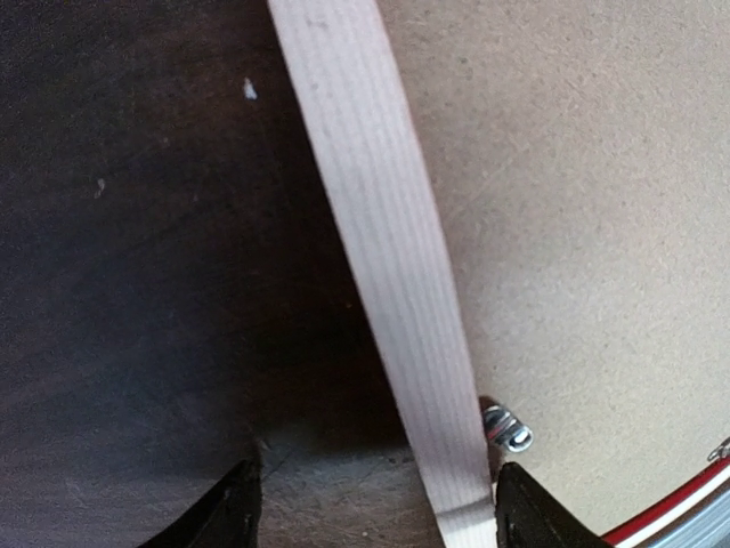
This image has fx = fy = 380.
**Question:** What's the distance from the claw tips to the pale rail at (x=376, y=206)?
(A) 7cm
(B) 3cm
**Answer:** (A) 7cm

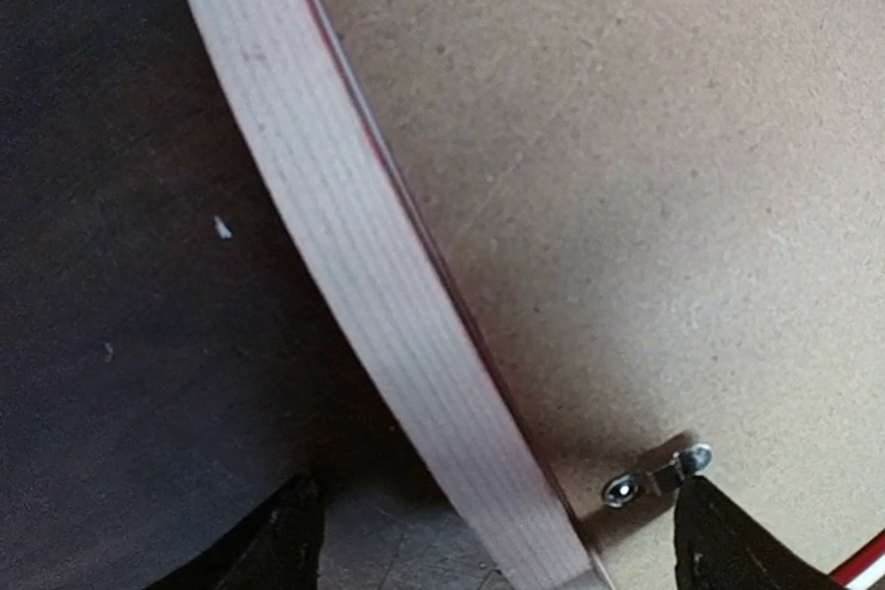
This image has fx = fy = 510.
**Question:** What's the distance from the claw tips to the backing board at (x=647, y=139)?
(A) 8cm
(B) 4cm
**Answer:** (A) 8cm

